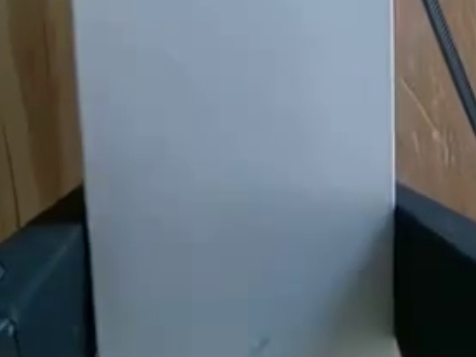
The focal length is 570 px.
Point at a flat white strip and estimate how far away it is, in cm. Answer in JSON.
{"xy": [234, 59], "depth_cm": 8.1}
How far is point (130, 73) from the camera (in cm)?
8.0
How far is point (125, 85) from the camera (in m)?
0.080
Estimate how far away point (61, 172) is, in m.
0.136
